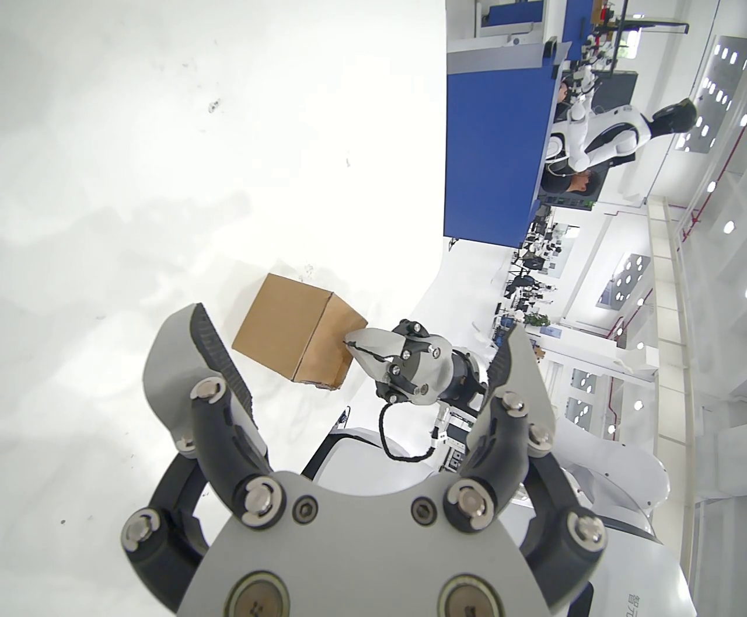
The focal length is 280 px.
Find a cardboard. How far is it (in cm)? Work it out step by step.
Pixel: (294, 326)
Opposite edges: (281, 374), (324, 289)
Apparent span = sqrt((324 - 281)^2 + (374 - 289)^2) = 95 px
True span: about 7.8 cm
Depth = focal length * true span / apparent span = 280 * 7.8 / 95 = 23.0 cm
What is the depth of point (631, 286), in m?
6.077
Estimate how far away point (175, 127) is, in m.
0.174
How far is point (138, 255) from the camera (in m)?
0.178
